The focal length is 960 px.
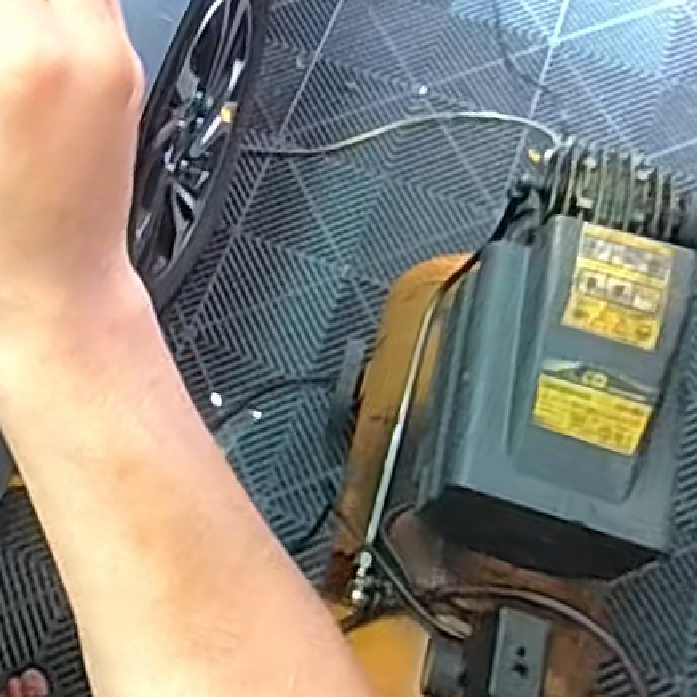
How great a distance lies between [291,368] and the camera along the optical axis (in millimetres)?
1469

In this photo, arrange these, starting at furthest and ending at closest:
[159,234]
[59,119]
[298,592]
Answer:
[159,234], [298,592], [59,119]

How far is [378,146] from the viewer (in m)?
1.626

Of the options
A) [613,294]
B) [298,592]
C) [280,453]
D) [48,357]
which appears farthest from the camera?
[280,453]

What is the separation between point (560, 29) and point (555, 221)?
96.4cm

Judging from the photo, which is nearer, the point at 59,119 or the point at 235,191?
the point at 59,119

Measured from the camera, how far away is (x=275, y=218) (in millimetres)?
1543

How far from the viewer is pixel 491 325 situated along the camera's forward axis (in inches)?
36.65

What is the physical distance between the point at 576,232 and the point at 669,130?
91.2cm

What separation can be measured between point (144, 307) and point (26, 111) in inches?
3.13

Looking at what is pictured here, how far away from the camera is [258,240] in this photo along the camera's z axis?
152.9cm

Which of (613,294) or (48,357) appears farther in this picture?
(613,294)

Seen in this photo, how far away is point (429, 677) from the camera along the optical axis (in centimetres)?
93.9

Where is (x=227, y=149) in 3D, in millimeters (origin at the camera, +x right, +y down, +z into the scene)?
(-192, -318, 1500)

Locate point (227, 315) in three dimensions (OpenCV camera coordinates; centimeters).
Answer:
(-18.9, -5.2, 149.0)

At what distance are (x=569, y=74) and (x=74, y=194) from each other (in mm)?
1597

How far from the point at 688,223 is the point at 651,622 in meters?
0.687

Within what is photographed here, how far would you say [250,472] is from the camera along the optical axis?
139.2cm

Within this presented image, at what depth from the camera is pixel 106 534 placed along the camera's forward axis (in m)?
0.276

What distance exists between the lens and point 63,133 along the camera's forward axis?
227mm

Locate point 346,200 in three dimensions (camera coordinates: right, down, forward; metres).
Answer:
(-0.006, -0.245, 1.582)

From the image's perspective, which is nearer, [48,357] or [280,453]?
[48,357]
